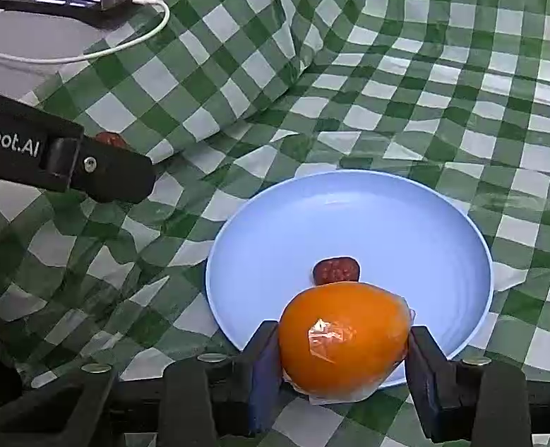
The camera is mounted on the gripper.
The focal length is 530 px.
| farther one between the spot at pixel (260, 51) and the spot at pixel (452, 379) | The spot at pixel (260, 51) |
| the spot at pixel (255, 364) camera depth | 11 cm |
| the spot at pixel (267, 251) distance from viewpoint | 40 cm |
